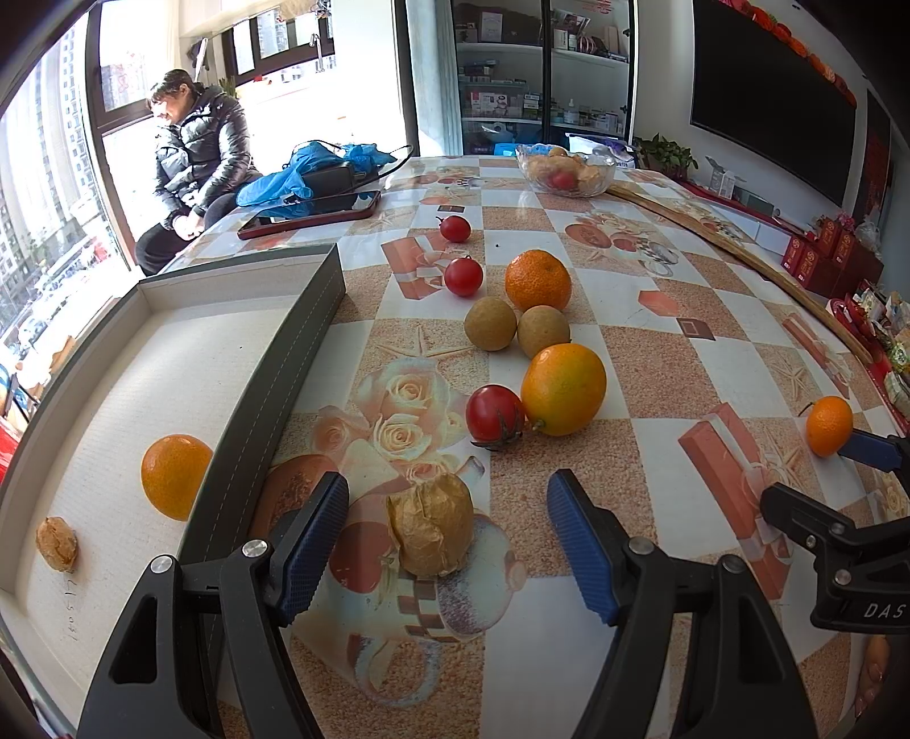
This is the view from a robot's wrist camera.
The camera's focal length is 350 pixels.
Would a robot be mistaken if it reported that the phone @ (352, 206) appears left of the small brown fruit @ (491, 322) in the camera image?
No
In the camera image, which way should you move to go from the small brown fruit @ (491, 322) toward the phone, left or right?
Left
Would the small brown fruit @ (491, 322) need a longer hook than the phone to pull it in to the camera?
No
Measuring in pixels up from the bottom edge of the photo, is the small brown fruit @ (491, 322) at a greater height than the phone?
No
